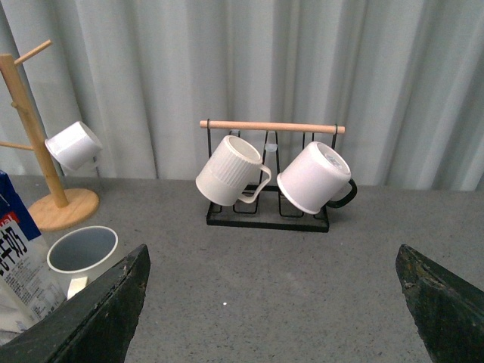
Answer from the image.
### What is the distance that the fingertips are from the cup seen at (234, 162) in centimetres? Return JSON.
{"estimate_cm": 37.8}

